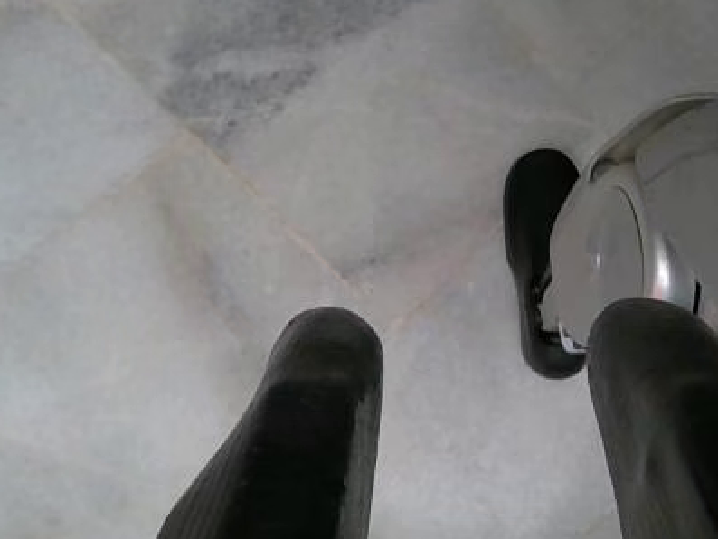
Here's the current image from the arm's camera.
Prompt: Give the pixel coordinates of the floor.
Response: 123,93

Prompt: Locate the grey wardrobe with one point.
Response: Not in this picture

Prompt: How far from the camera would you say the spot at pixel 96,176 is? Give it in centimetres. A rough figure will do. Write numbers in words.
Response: Sixty-four centimetres

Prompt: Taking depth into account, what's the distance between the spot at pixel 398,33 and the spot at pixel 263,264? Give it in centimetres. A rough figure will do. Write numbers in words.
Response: Twenty-two centimetres

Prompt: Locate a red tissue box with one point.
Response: Not in this picture

